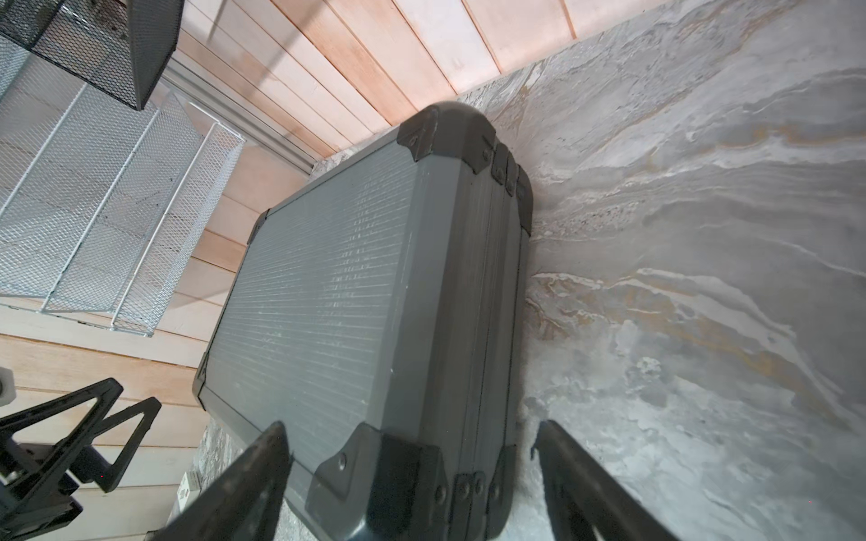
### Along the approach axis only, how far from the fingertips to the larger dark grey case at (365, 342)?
Approx. 5.1 centimetres.

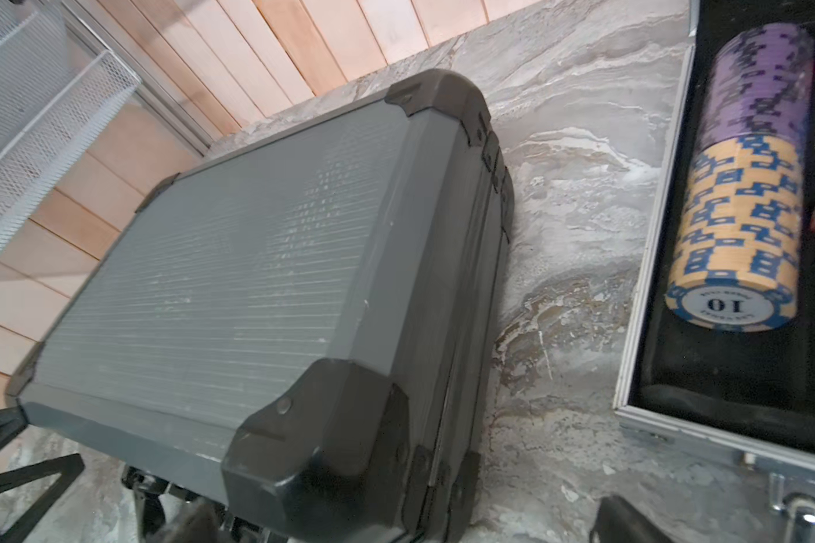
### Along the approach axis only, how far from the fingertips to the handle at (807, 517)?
Approx. 1.9 centimetres.

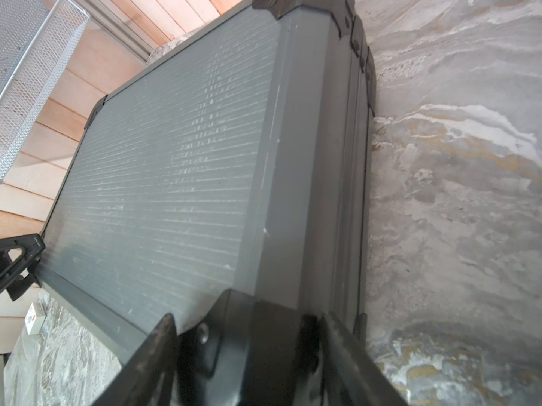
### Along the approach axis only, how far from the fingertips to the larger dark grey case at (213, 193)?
Approx. 4.2 centimetres.

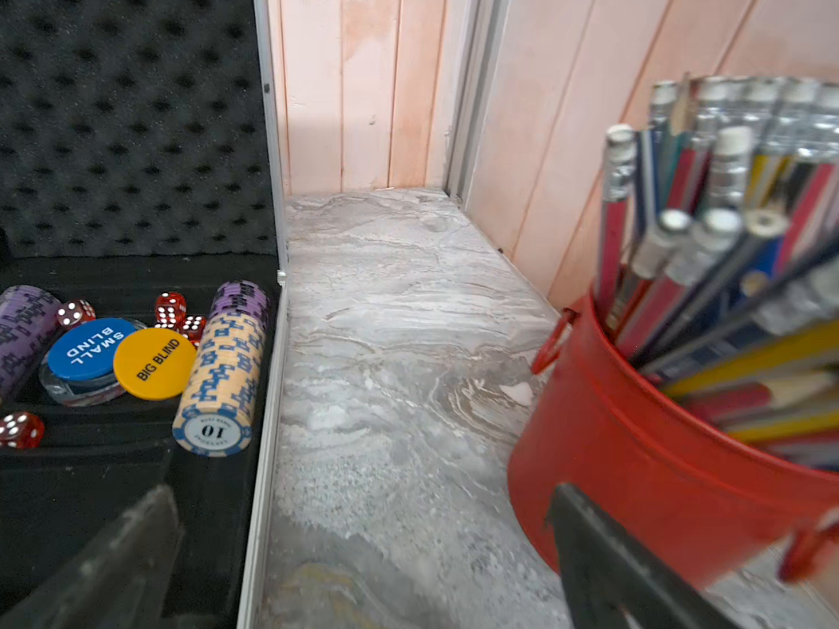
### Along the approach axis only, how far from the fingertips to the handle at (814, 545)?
Approx. 1.8 centimetres.

